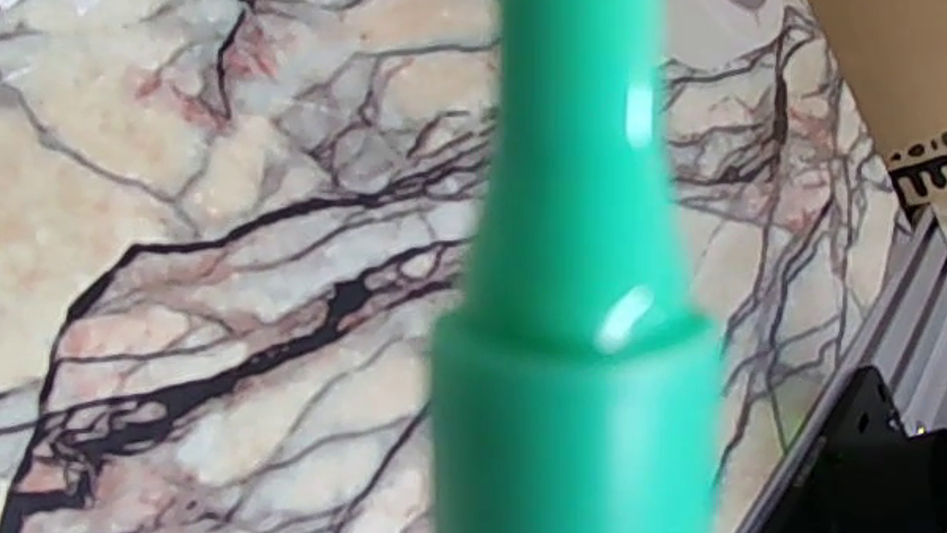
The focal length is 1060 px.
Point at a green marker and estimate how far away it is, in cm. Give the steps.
Pixel: (574, 366)
Opposite edges: (432, 406), (716, 406)
Span in the image = 716 − 432 = 284 px
Physical span ≈ 1.3 cm
Distance from the camera = focal length × physical span / span in the image = 1060 × 1.3 / 284 = 4.9 cm
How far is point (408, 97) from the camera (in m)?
0.35
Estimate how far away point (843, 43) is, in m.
0.72
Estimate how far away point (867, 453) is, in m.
0.46
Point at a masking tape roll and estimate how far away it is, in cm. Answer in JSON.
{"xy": [729, 0], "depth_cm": 48.8}
